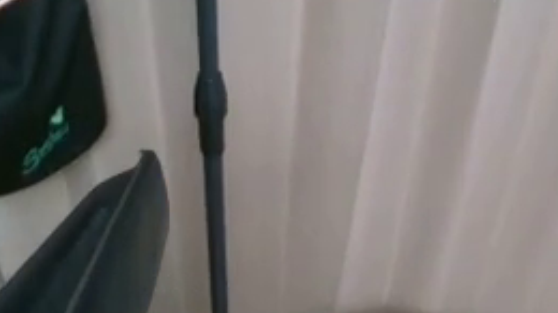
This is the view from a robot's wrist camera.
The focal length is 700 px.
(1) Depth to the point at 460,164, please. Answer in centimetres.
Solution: I'd estimate 112 centimetres.
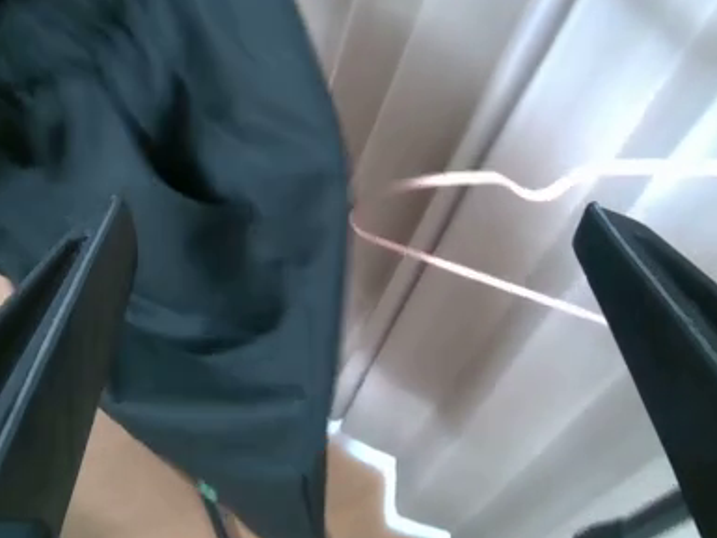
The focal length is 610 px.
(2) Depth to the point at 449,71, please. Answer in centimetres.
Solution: I'd estimate 85 centimetres.
